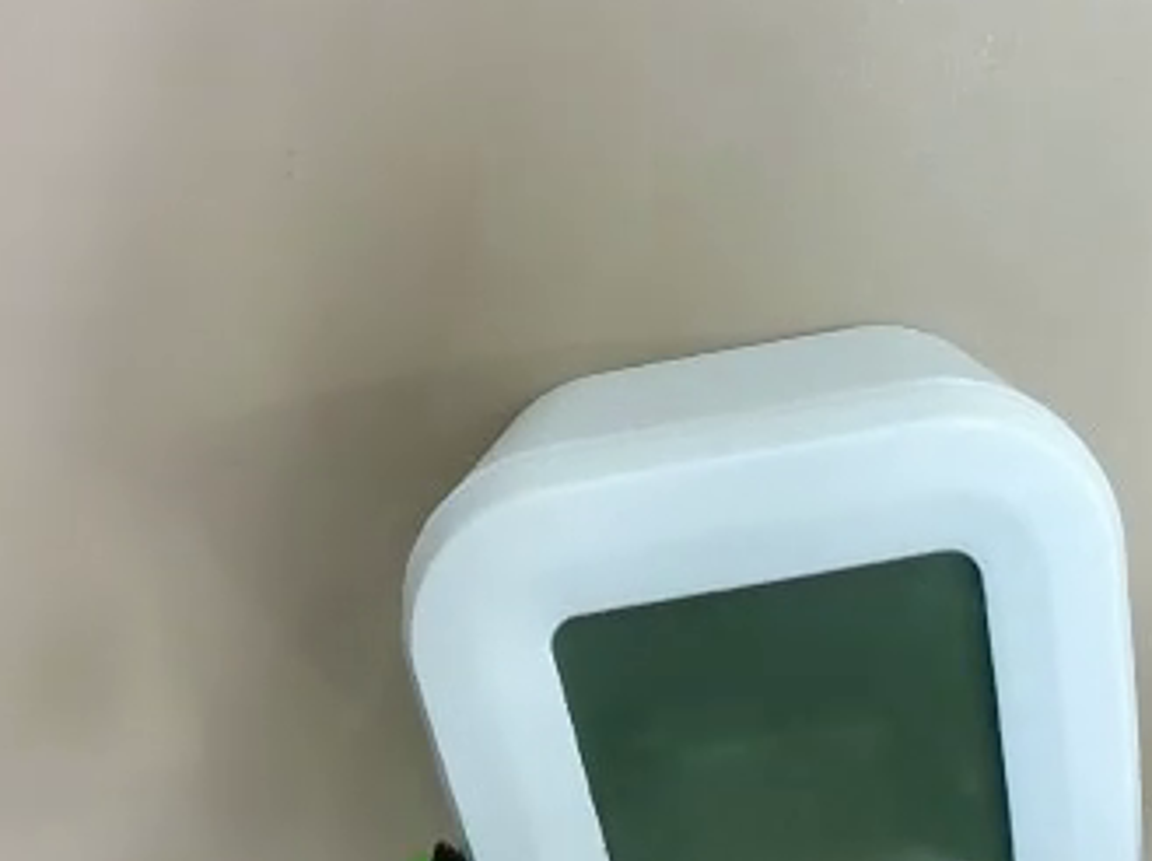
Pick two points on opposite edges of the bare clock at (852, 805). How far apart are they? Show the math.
Physical span ≈ 6.8 cm
Edge pixels: (461, 815), (1136, 799)
Apparent span = √((1136 − 461)² + (815 − 799)²) = 675 px
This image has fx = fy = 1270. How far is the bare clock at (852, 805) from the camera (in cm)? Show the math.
Depth = focal length × physical span ÷ apparent span = 1270 × 6.8 ÷ 675 = 12.8 cm
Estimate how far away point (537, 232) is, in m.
0.149
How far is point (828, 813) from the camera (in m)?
0.122
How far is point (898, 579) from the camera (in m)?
0.115
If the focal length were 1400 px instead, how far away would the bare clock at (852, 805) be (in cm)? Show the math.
Depth = focal length × physical span ÷ apparent span = 1400 × 6.8 ÷ 675 = 14.1 cm
